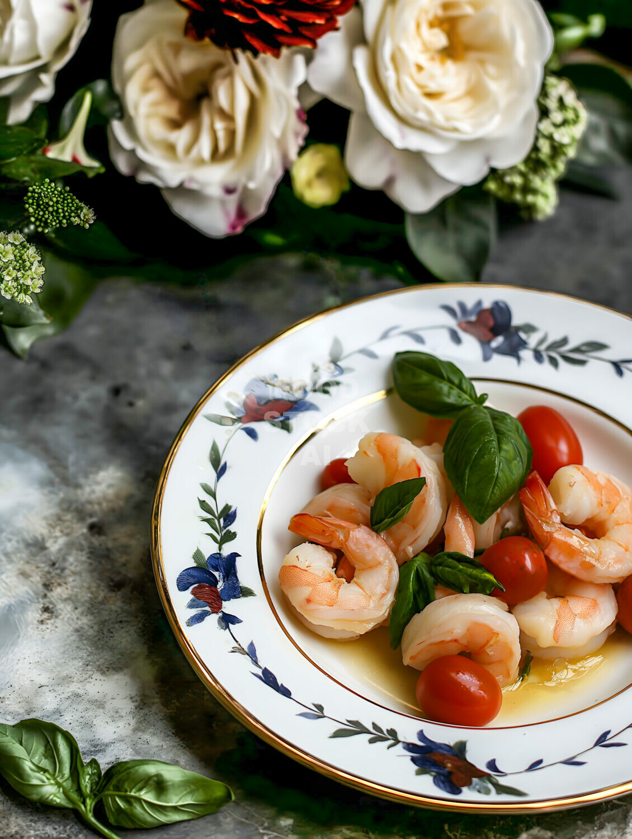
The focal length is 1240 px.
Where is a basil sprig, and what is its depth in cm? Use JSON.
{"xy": [470, 436], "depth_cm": 42.7}
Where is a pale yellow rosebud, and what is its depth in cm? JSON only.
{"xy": [319, 175], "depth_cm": 51.4}
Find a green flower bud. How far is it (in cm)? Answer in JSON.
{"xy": [544, 152], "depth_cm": 53.9}
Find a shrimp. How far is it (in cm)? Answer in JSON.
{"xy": [329, 588], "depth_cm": 40.3}
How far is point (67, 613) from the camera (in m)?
0.441
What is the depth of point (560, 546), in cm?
41.7
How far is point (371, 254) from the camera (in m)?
0.554
